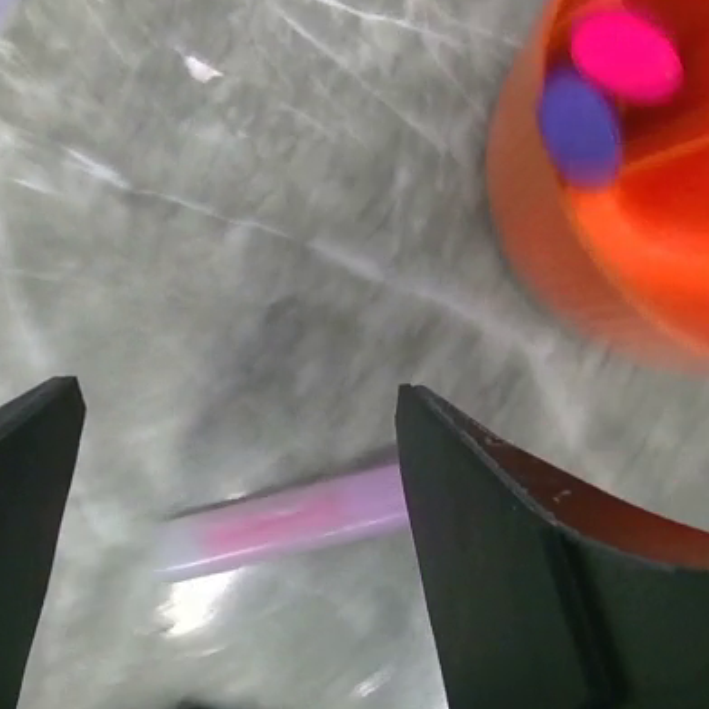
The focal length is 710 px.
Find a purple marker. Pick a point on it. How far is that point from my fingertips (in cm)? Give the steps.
Where the fingertips would meet: pixel (237, 398), depth ≈ 14.9 cm
Purple marker: pixel (579, 123), depth ≈ 15.6 cm
Forward = object depth − fingertip depth = 15.6 − 14.9 = 0.7 cm
Right of the fingertips ≈ 7.6 cm
Down from the fingertips ≈ -6.0 cm
Total distance = √(forward² + right² + down²) = √(0.7² + 7.6² + (-6.0)²) = 9.7 cm
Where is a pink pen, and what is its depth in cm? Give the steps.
Position in the image: (353, 507)
Edge pixels: (272, 494), (286, 552)
Size in pixels = √((286 − 272)² + (552 − 494)²) = 60 px
Real size ≈ 2.3 cm
Depth = focal length × real size ÷ size in pixels = 710 × 2.3 ÷ 60 = 27.2 cm
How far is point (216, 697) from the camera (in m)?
0.274
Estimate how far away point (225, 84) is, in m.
0.292
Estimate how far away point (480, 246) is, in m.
0.277
